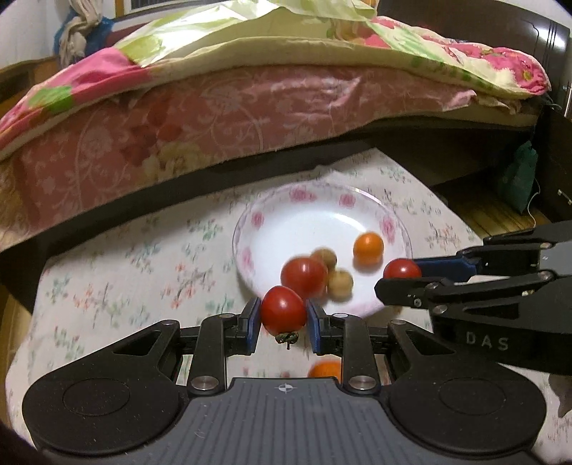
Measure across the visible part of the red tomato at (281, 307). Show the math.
Physical span ≈ 2.6 cm
Opposite edges: (276, 286), (287, 331)
Apparent span = sqrt((287 - 276)^2 + (331 - 286)^2) = 46 px
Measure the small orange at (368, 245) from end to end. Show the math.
Physical span ≈ 3.4 cm
Opposite edges: (368, 232), (368, 265)
Apparent span = 265 - 232 = 33 px
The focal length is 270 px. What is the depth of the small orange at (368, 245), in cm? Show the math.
Distance = focal length * physical span / apparent span = 270 * 3.4 / 33 = 27.8 cm
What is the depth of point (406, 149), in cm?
46.8
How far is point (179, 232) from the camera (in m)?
0.31
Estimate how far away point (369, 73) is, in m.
0.35
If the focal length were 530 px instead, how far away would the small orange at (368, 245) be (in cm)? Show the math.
Distance = focal length * physical span / apparent span = 530 * 3.4 / 33 = 54.6 cm
